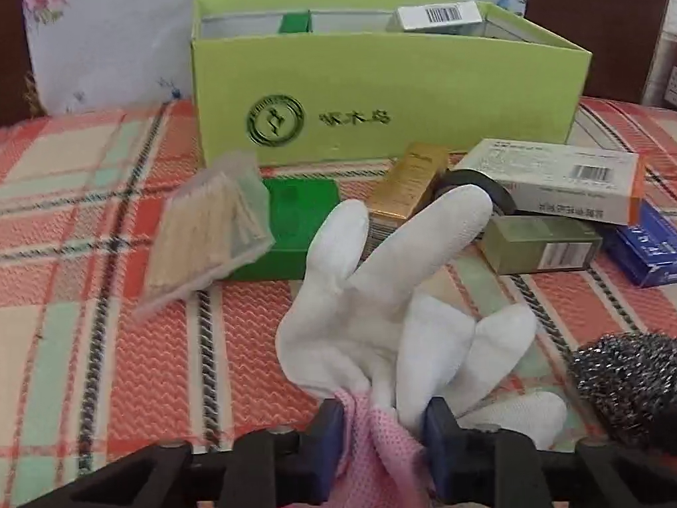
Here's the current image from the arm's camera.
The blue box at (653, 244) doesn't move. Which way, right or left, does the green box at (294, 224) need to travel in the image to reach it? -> Right
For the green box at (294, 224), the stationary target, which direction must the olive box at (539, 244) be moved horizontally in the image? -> Left
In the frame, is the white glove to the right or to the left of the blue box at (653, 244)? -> Left
